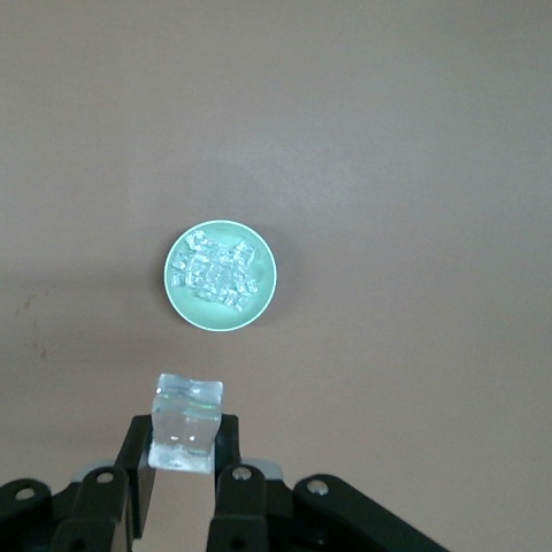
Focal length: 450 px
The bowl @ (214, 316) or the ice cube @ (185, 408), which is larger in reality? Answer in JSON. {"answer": "bowl"}
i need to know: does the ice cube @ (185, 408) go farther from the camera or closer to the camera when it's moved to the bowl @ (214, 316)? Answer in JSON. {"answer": "farther"}
